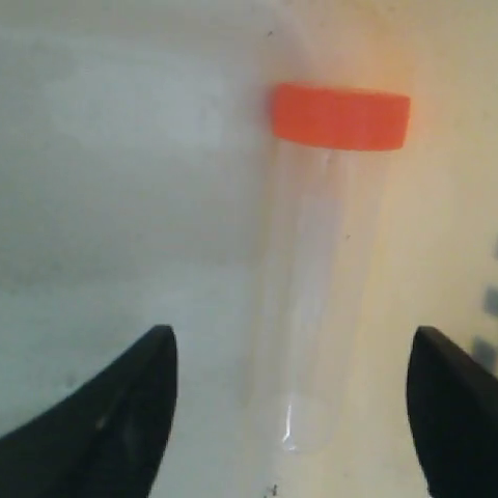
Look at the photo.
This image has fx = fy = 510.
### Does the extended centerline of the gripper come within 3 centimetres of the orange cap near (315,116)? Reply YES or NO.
NO

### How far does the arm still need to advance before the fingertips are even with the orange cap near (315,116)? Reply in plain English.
The fingertips would come level with the orange cap near (315,116) after a forward move of 23 millimetres.

